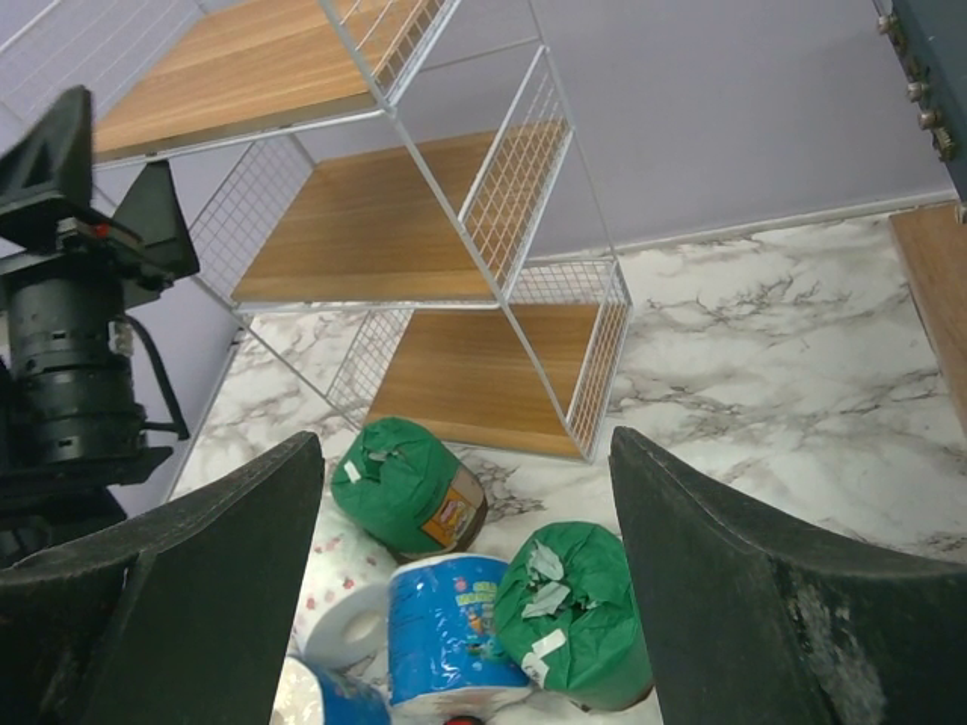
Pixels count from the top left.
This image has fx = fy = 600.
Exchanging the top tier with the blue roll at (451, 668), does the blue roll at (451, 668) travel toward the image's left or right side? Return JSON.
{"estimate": "left"}
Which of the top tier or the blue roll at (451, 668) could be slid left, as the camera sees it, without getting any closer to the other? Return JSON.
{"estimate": "the top tier"}
